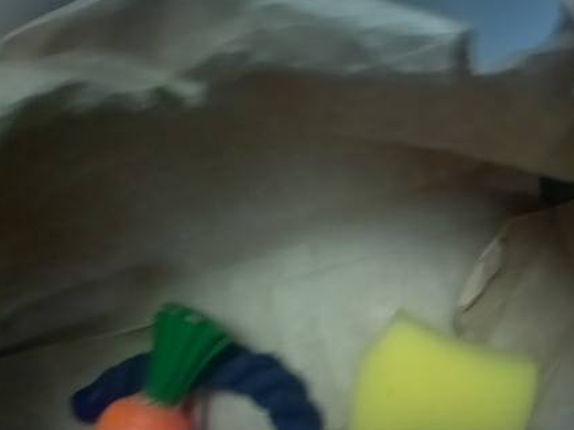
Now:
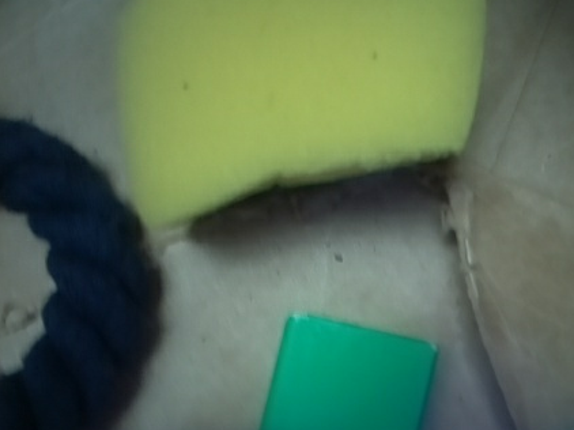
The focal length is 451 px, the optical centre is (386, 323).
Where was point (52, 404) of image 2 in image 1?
out of view
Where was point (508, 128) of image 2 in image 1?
[539, 401]
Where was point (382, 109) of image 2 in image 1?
[481, 427]
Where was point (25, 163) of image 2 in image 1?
[273, 386]
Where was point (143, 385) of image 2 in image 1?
out of view
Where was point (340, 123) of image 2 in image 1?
[460, 428]
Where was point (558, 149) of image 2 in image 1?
[567, 417]
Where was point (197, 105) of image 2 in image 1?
[393, 404]
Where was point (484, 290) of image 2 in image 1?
out of view
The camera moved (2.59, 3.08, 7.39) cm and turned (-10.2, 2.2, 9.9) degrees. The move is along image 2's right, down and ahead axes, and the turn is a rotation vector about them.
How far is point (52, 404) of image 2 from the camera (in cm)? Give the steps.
Match in image 1: out of view, so can't triangulate
Depth by eye ~ 7.6 cm
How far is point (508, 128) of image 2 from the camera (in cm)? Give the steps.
Match in image 1: (539, 401)
Lens distortion: small
Corrected for the turn = (539, 401) rotated by (10.2, -2.2, -9.9) degrees = (523, 295)
Disparity in y = 295 - 128 = 167 px
Pixels from centre = 295 - 323 = -28 px
Depth = (focal length * move down - pixels from centre * move ahead) / disparity = (451 * 3.08 - (-28) * 7.39) / 167 = (1389.08 - (-206.92)) / 167 = 1596 / 167 = 9.6 cm
